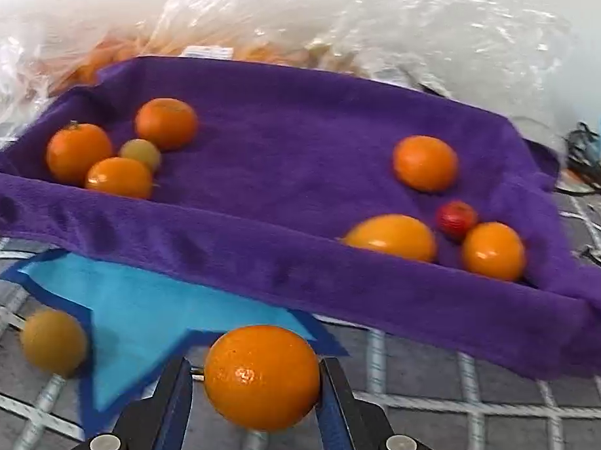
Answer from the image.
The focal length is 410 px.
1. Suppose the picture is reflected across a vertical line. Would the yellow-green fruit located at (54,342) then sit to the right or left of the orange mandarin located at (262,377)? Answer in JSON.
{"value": "right"}
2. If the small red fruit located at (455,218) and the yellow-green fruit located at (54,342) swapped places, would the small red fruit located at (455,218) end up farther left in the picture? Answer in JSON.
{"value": "yes"}
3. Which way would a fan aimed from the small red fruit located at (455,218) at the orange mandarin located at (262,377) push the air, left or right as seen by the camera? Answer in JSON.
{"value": "left"}
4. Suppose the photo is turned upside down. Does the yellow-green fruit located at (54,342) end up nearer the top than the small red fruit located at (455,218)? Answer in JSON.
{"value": "yes"}
